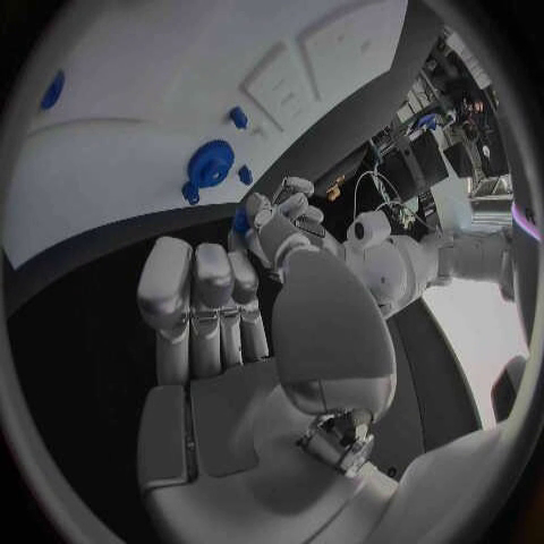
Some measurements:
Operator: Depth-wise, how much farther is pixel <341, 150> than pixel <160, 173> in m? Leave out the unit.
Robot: 0.28
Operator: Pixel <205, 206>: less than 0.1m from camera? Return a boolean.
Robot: false
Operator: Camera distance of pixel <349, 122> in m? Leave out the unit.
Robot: 0.27
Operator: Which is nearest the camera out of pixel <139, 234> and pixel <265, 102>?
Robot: pixel <265, 102>
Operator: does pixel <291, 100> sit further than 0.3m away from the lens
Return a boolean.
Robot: false
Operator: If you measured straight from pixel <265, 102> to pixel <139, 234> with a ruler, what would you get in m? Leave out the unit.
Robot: 0.23
